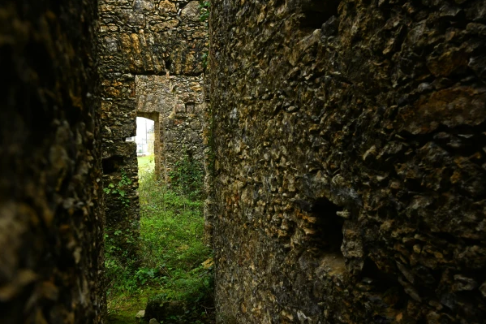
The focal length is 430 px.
**Question:** How far does the niche in stone wall at (328, 225) lie from the point of view of this shot in m?
**Answer:** 2.0

**Question:** Across, is the niche in stone wall at (328, 225) bigger than 0.2 m? Return a boolean.
**Answer:** false

**Question:** how long is the niche in stone wall at (328, 225) actually, not in the image
Give it in m.
**Answer:** 0.3

**Question:** The scattered stone at (165, 308) — depth in m?
**Answer:** 3.6

